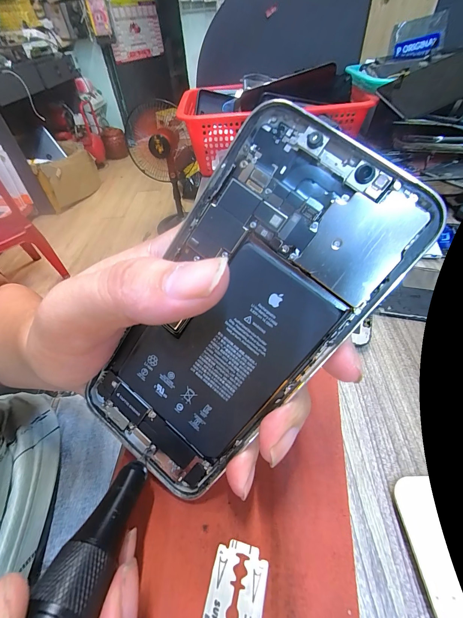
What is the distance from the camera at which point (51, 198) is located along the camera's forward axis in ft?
6.325

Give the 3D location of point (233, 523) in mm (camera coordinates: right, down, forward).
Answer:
(1, 97, 124)

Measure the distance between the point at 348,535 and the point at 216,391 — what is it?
8.5 cm

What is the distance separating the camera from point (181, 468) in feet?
0.425

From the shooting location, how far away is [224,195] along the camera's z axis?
0.107 meters

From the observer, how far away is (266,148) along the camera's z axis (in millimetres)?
104

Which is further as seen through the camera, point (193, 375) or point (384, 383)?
point (384, 383)

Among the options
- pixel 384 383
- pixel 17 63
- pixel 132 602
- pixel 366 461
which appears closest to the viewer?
pixel 132 602

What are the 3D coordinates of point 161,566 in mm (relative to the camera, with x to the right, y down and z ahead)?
(-29, 108, 115)

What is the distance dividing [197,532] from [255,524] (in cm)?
2.6

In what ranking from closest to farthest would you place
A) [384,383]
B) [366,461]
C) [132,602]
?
[132,602] → [366,461] → [384,383]

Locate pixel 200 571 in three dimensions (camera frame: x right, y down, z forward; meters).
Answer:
(-0.013, 0.109, 0.113)

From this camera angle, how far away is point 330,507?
0.410 feet

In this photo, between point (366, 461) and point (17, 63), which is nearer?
point (366, 461)

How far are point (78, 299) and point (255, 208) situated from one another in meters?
0.071

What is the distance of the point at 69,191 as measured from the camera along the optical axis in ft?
6.419

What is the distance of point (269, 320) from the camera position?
10.8cm

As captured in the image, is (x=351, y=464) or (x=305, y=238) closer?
(x=305, y=238)

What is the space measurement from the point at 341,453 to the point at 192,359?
92 mm

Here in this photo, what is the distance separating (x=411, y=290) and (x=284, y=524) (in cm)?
23.3

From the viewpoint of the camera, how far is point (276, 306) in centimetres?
10.6

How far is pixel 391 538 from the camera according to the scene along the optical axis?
5.77 inches
